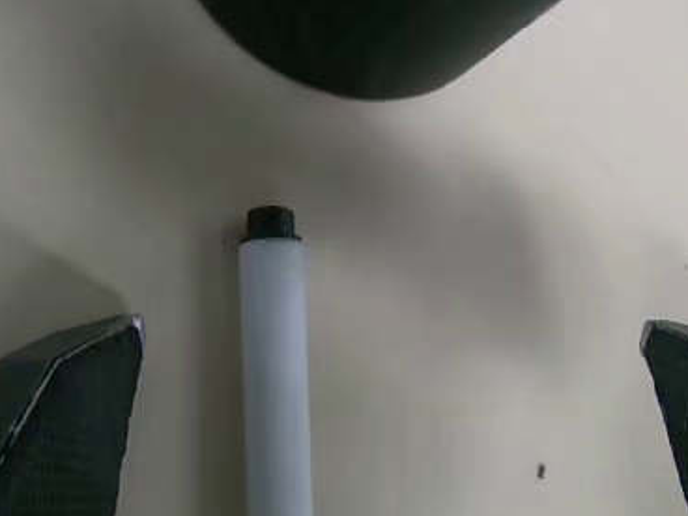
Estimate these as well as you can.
camera-nearest of the spot at pixel <86, 483> and the marker at <279, 455>:
The spot at pixel <86, 483>
the spot at pixel <384, 191> camera distance:
123 millimeters
the spot at pixel <550, 197> camera distance:
136 millimeters
the spot at pixel <421, 111> depth from viewpoint:
131 millimeters
